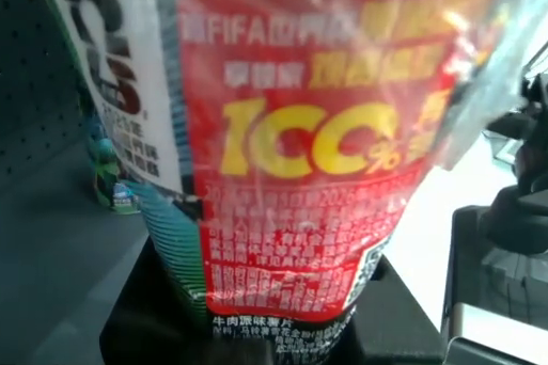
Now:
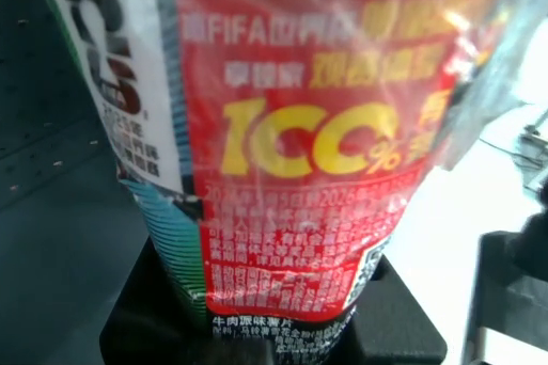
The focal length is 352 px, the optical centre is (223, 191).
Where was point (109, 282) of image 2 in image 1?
[88, 278]
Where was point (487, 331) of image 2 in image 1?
[464, 307]
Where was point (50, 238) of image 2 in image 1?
[25, 236]
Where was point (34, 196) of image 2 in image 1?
[7, 194]
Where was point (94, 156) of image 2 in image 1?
[68, 149]
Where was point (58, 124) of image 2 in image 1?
[26, 118]
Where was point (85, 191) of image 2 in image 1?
[60, 186]
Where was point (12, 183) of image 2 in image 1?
out of view
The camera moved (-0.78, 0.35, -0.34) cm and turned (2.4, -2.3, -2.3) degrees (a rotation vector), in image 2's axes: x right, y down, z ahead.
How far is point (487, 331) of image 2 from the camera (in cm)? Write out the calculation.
In image 1: (464, 307)
Lens distortion: small
Corrected for the turn = (464, 307) rotated by (-2.4, 2.3, 2.3) degrees = (484, 338)
Parallax in y = 338 - 331 = 7 px, too small to triangulate
Estimated depth ≈ 43.1 cm
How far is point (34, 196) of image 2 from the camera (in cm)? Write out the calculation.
In image 1: (7, 194)
Lens distortion: small
Corrected for the turn = (7, 194) rotated by (-2.4, 2.3, 2.3) degrees = (26, 200)
Parallax in x = 26 - 34 = -8 px, too small to triangulate
Estimated depth ≈ 35.2 cm
